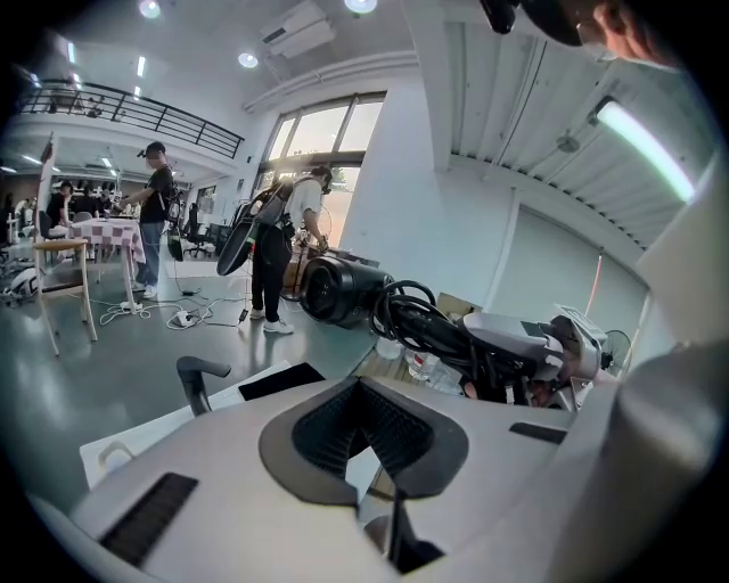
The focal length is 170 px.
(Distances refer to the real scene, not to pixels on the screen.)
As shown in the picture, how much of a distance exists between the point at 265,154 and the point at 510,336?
6334mm

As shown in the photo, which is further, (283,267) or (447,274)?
(447,274)

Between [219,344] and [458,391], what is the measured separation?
2449 millimetres

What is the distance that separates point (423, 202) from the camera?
224.1 cm

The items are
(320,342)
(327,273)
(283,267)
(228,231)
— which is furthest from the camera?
(228,231)

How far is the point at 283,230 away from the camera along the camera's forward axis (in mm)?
1246

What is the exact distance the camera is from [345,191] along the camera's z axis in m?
3.074

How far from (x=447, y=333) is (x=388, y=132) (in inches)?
138.66

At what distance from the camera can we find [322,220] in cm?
329.4

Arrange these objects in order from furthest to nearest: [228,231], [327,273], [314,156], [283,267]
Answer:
[228,231] → [314,156] → [283,267] → [327,273]

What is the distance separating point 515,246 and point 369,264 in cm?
207.3

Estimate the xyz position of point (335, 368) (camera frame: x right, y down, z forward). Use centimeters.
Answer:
(-22.6, 64.7, 136.0)

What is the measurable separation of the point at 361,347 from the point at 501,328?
1.772m

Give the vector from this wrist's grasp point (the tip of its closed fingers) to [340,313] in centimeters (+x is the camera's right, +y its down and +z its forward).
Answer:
(-3.0, -3.1, 5.8)

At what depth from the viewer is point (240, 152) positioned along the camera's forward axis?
3.810 metres

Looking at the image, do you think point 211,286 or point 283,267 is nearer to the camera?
point 283,267

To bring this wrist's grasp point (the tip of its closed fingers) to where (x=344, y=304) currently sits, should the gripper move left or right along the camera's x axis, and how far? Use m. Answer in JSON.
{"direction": "left", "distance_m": 0.025}

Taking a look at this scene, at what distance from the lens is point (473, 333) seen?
0.426 ft

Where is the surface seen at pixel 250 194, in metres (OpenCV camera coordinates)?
(-3.263, -2.829, 4.087)

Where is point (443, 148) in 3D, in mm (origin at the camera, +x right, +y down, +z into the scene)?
(963, -1698, 1582)

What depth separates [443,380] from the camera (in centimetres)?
179.7

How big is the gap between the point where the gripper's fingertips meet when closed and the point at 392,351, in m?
1.829

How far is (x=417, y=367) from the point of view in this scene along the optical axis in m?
1.732

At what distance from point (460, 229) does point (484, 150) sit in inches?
44.28

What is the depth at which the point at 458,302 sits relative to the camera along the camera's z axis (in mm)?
2148

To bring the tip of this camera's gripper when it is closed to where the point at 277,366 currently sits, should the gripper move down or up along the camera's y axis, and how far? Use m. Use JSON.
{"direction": "down", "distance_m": 0.189}

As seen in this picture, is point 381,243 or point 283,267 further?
point 381,243
